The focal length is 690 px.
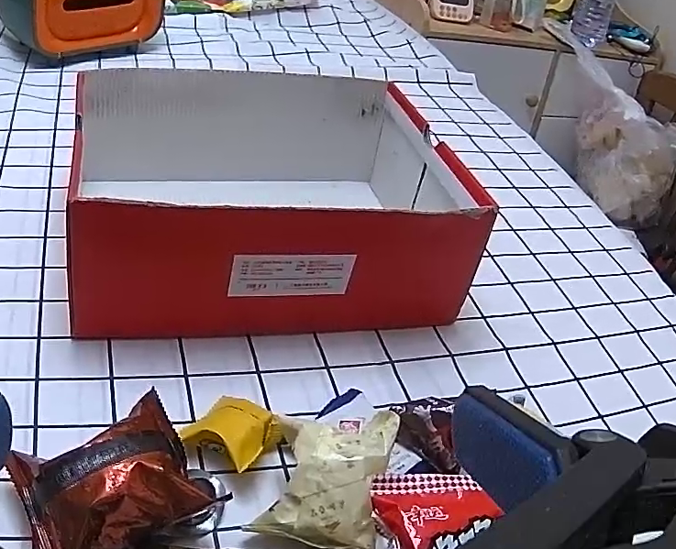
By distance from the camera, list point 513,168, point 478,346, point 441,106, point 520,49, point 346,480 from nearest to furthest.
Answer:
point 346,480 < point 478,346 < point 513,168 < point 441,106 < point 520,49

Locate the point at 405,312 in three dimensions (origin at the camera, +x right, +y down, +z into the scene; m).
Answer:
(0.050, 0.028, 0.502)

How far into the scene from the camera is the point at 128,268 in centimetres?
40.9

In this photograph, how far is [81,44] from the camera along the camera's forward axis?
30.99 inches

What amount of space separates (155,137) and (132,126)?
24 mm

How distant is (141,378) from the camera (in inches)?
16.67

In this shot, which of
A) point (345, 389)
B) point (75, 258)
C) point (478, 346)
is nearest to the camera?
point (75, 258)

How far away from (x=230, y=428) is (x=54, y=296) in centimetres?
18.2

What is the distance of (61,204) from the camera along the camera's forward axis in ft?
1.817

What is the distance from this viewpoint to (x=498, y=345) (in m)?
0.521

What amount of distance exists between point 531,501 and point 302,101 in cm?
55.7

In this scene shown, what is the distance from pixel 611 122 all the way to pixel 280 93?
82.3 centimetres

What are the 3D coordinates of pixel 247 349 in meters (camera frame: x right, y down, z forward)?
(-0.061, 0.052, 0.466)

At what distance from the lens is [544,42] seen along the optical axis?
3.885 ft

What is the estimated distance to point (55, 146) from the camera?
0.630 metres

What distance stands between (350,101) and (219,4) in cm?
52.7

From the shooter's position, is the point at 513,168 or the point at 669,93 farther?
the point at 669,93

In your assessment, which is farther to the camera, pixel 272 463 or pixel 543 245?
pixel 543 245

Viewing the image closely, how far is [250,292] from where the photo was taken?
44.7 centimetres

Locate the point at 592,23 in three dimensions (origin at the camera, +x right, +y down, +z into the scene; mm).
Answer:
(511, -475, 1217)

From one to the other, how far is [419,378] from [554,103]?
951 mm

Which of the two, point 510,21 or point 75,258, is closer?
point 75,258

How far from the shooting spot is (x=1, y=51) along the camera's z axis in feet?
2.540
